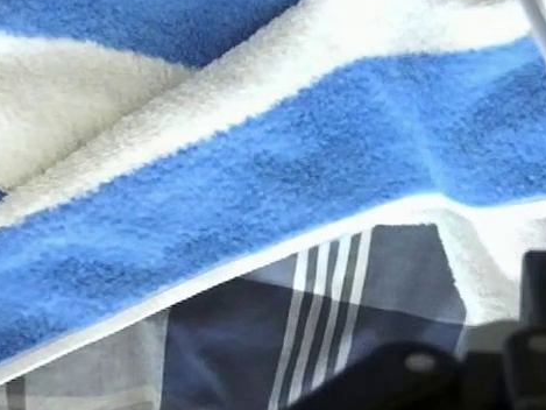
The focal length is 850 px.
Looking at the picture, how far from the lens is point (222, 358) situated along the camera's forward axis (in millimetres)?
437

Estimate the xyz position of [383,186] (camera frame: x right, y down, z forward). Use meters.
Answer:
(0.047, -0.008, 0.358)

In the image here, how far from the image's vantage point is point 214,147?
364 millimetres

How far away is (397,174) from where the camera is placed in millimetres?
356

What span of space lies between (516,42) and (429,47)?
0.113 feet

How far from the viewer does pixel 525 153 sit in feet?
1.117

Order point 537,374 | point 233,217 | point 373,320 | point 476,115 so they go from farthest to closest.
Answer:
point 373,320
point 233,217
point 476,115
point 537,374

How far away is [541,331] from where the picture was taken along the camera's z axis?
12.5 cm

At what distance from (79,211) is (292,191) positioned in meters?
0.091

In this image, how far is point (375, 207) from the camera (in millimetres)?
359

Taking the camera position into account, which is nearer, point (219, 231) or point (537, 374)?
point (537, 374)

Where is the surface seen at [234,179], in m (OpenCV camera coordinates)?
(-0.015, -0.011, 0.370)

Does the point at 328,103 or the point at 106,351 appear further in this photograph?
the point at 106,351

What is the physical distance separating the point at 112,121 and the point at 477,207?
16.2 cm

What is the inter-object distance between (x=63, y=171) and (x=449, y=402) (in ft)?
0.951

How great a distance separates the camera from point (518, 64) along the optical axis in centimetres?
32.9

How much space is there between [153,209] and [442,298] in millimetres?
146

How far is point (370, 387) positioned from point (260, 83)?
246 millimetres

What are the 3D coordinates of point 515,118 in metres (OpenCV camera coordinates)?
(0.098, -0.035, 0.336)

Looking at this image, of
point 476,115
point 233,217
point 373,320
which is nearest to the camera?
point 476,115

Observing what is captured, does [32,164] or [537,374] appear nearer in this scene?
[537,374]

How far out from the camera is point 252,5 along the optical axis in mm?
361

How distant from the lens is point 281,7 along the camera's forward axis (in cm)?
36.0
